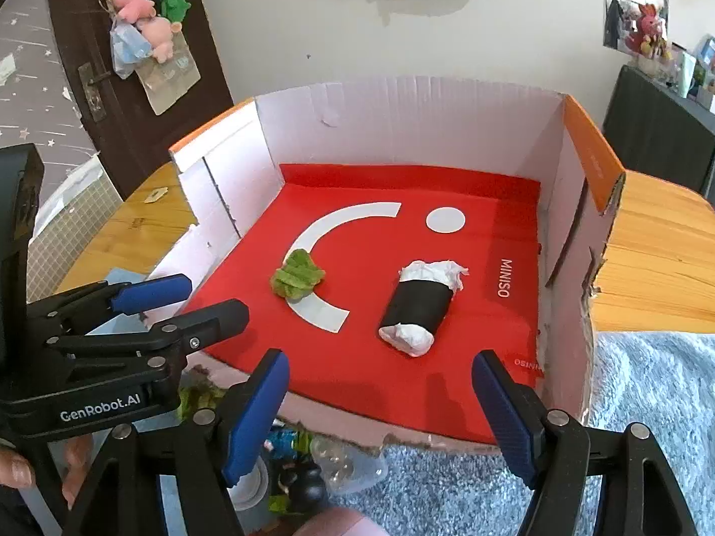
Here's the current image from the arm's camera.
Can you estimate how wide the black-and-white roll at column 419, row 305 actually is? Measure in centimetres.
3.3 cm

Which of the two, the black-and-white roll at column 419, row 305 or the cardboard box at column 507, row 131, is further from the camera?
The cardboard box

